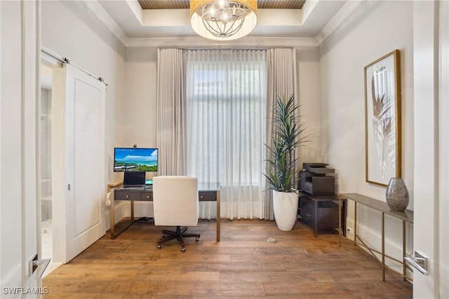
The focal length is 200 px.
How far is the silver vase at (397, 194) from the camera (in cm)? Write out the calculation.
Edge pixels: (397, 177), (397, 212)
True size ≈ 33.6 cm
Apparent size = 212 - 177 = 35 px
Depth = focal length · true size / apparent size = 200 · 33.6 / 35 = 192.0 cm
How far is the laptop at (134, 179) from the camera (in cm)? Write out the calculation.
Edge pixels: (123, 179), (145, 179)
True size ≈ 35.7 cm
Apparent size = 145 - 123 = 22 px
Depth = focal length · true size / apparent size = 200 · 35.7 / 22 = 324.5 cm
